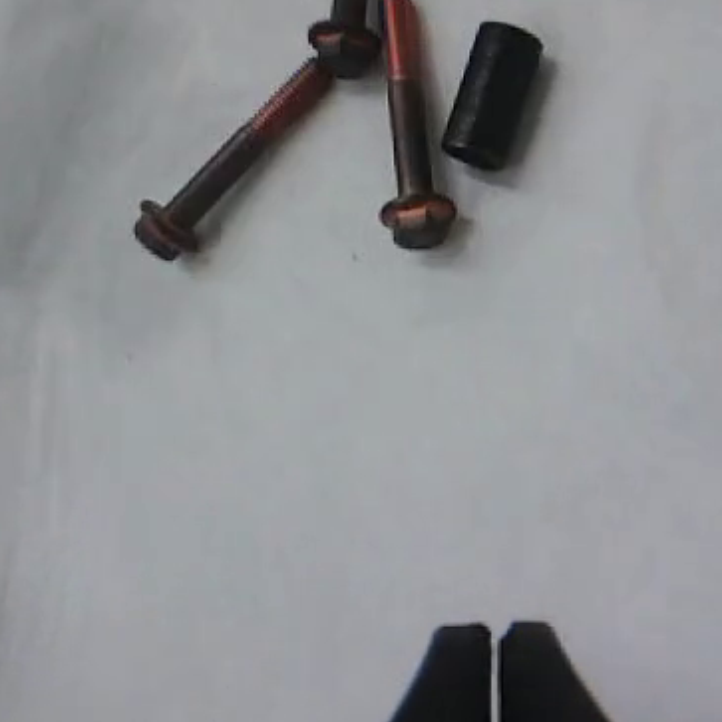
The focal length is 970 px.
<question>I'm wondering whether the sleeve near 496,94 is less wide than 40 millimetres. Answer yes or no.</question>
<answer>yes</answer>
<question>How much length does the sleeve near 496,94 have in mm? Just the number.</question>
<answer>32</answer>
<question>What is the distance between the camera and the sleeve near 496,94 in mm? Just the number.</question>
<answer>216</answer>
